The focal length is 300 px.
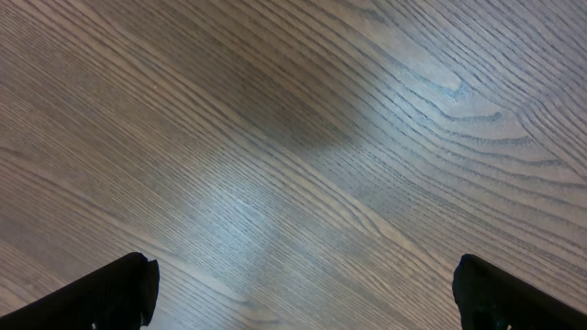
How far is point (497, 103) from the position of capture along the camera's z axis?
0.724ft

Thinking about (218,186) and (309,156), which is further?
(218,186)

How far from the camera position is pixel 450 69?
0.711 feet

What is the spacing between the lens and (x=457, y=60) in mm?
215

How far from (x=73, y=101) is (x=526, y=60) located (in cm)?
36.5

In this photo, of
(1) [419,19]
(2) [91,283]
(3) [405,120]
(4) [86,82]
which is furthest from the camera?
(4) [86,82]

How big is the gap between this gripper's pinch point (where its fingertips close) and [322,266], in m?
0.21

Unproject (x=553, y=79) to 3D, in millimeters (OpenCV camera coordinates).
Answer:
(185, -62, 211)

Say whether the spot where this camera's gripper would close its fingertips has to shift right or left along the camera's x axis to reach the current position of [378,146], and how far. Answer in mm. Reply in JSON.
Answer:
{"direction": "right", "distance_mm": 69}

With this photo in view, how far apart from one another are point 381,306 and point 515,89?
0.740 feet

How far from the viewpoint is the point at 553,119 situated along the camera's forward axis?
0.22 meters

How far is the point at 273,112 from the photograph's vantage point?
0.800 ft

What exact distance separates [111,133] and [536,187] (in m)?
0.36

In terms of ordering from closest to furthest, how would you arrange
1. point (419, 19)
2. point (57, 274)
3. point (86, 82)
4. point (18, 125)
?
point (419, 19)
point (86, 82)
point (18, 125)
point (57, 274)

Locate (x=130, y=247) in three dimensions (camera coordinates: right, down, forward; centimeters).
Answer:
(-17.2, 8.5, 31.0)

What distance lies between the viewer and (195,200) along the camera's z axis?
11.06 inches

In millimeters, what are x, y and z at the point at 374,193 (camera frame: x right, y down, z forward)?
(69, 24, 257)

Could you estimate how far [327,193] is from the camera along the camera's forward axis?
10.32 inches

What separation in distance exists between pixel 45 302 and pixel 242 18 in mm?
212

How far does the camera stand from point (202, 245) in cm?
29.8

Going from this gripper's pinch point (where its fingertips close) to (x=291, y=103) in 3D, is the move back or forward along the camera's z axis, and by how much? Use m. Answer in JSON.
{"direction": "forward", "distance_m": 0.144}

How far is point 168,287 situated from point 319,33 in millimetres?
297

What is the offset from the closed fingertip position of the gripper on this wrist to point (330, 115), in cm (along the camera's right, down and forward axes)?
(3.0, -7.5, 14.4)

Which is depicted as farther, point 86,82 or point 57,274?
point 57,274

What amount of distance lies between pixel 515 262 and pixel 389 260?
4.31 inches

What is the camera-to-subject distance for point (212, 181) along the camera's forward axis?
27.2cm

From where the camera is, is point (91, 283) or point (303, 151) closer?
point (91, 283)
